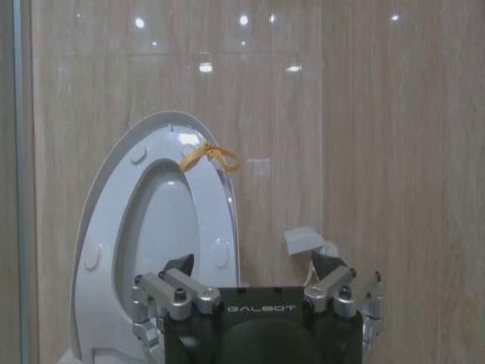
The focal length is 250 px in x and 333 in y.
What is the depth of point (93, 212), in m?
0.595
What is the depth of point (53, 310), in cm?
86.0
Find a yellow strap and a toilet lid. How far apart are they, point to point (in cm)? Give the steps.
Yellow strap: at (211, 151), depth ≈ 61.7 cm
Toilet lid: at (150, 214), depth ≈ 63.3 cm
Difference in the image plane ≈ 19.9 cm
Depth difference = 63.3 − 61.7 = 1.6 cm
Distance = √(difference in the image plane² + depth difference²) = √(19.9² + 1.6²) = 20.0 cm
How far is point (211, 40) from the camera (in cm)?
89.6
